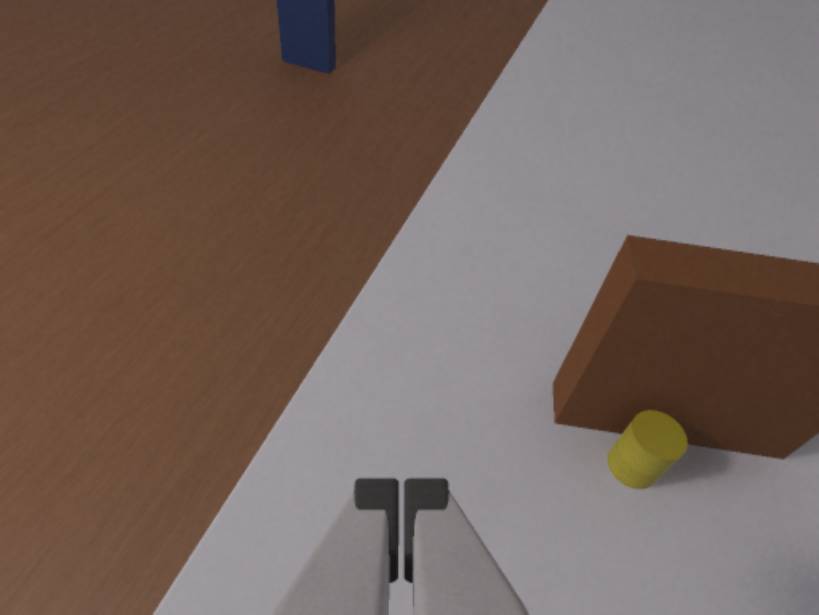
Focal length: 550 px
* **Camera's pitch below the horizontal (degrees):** 49
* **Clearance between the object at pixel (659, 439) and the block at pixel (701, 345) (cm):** 0.5
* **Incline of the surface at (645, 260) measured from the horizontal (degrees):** 0
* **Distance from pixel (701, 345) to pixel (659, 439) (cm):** 5.6
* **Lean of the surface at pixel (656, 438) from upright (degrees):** 90
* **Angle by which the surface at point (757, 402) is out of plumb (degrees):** 0
